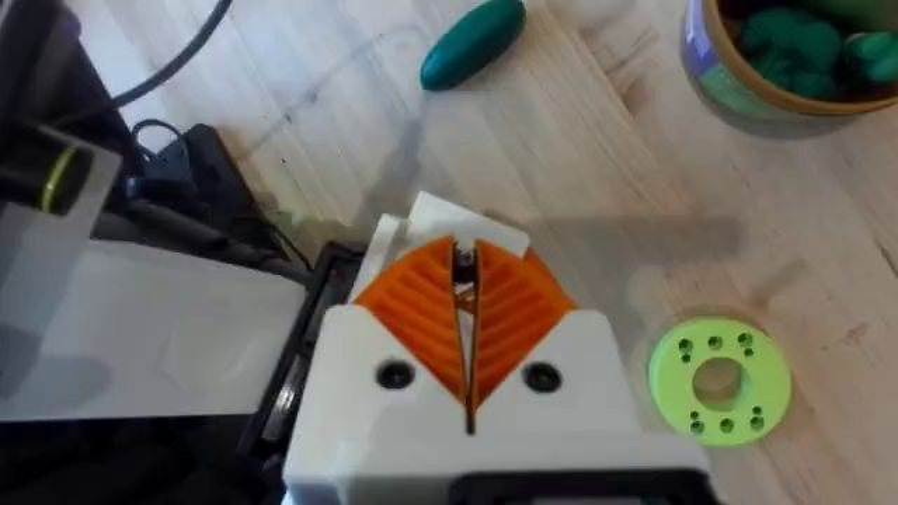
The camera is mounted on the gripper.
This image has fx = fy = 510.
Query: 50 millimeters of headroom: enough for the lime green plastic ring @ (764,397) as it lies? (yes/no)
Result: yes
